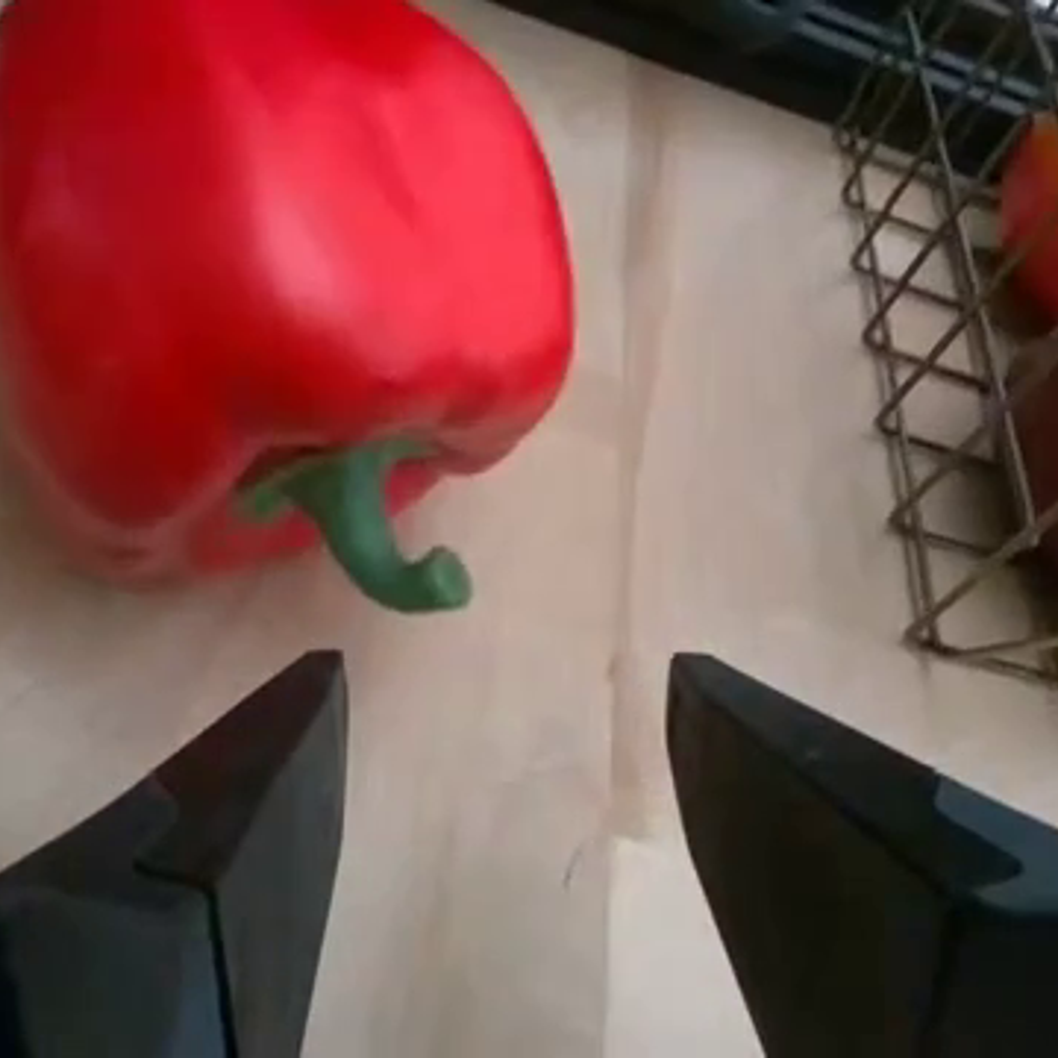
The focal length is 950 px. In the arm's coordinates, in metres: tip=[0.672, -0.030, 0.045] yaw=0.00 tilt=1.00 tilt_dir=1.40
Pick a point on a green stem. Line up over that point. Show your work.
Green stem: pixel (354, 530)
Spot straight below the gripper: (428, 800)
Error right in the image ≈ -0.020 m
Error up in the image ≈ 0.018 m
Image right, in the arm's axes = (cos(yaw), sin(yaw)) = (cos(0.00), sin(0.00)) = (1.000, 0.000)
Image up, in the arm's axes = (-sin(yaw), cos(yaw)) = (0.000, 1.000)
Move = error right × image right + error up × image up = -0.020 × (1.000, 0.000) + 0.018 × (0.000, 1.000) = (-0.020, 0.018) m
Goal = tip + move = (0.672, -0.030) + (-0.020, 0.018) = (0.652, -0.012) m
Distance to move = √((-0.020)² + 0.018²) = 0.027 m
Lined up to begin with (within 0.02 m)? 0.027 ≥ 0.02, so no
